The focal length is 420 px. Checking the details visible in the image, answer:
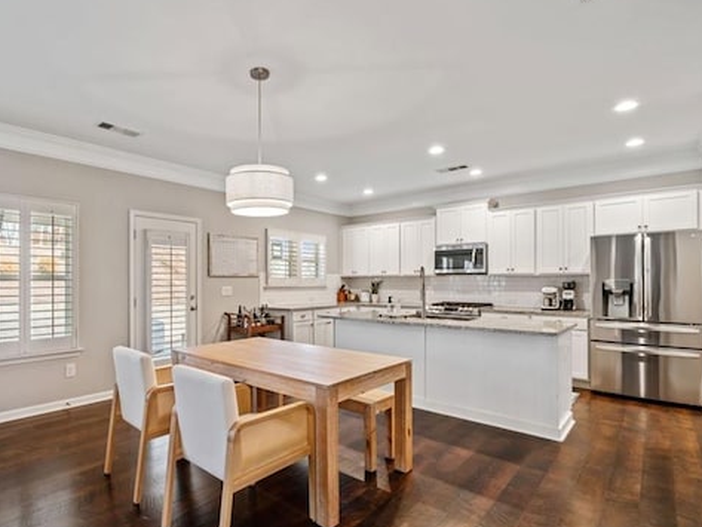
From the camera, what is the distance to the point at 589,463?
3.08 m

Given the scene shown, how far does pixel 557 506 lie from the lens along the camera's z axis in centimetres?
247

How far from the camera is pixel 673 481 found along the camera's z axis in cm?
285

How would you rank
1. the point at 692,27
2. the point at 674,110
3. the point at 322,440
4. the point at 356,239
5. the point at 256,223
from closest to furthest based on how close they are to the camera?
the point at 322,440 < the point at 692,27 < the point at 674,110 < the point at 256,223 < the point at 356,239

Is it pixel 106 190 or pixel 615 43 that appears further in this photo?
pixel 106 190

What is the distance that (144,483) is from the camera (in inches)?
98.9

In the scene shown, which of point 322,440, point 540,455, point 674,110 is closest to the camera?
point 322,440

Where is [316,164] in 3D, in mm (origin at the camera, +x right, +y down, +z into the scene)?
(-429, -1182, 5035)

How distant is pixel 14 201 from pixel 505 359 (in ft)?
14.9

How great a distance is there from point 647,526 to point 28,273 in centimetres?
480

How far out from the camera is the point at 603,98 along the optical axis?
3.48 metres

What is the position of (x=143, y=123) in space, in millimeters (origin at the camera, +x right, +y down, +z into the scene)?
(-1842, -1232, 3569)

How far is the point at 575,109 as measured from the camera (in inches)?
144

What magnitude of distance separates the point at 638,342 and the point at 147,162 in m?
5.61

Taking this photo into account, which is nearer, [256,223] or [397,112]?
[397,112]

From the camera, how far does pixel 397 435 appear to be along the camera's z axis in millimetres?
2884

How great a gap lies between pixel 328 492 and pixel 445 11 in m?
2.54

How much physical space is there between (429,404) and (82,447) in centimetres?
301

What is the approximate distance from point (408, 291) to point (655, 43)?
4852 mm

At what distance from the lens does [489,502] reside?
2.49 metres

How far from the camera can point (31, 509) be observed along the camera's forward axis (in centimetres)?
215

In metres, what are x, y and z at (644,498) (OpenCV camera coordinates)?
(1.68, 1.36, 2.62)
